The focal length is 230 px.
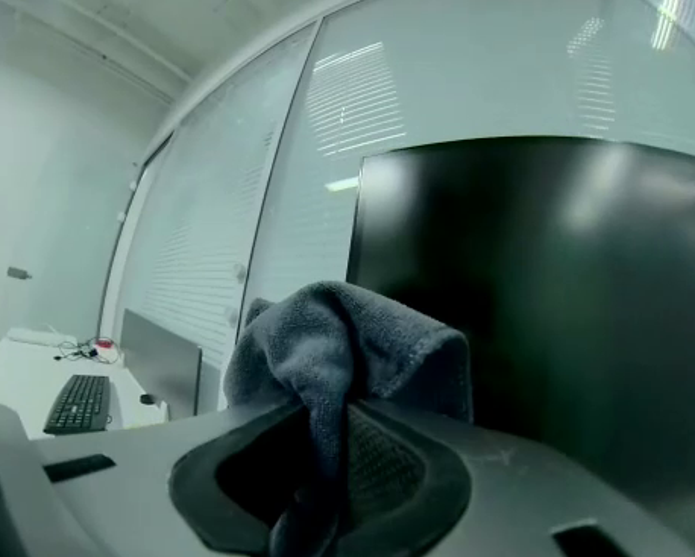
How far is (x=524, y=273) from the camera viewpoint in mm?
104

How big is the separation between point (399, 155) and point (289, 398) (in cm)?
16.6

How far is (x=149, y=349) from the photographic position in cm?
58.4

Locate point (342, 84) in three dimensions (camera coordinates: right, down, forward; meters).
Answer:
(-0.004, -0.524, 0.512)

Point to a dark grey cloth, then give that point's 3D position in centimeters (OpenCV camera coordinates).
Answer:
(348,334), at (0.1, 2.5, 10.0)

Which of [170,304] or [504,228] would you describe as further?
[170,304]

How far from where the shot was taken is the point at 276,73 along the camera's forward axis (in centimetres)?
72.4

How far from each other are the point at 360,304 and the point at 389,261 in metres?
0.048

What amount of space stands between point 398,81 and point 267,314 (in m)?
0.593

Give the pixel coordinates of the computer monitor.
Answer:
[597,292]

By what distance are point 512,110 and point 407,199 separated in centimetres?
39.0

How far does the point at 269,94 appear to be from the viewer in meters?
0.686

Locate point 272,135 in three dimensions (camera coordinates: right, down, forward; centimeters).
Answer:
(-21.2, -42.0, 58.6)

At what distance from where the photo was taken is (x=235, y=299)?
0.460m

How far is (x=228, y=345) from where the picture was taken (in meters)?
0.440

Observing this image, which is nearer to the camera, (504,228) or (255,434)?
(255,434)

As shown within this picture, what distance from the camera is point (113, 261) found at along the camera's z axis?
4.996 ft

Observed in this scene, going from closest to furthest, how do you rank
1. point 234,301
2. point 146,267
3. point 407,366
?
point 407,366
point 234,301
point 146,267

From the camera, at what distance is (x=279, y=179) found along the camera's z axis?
1.683 ft
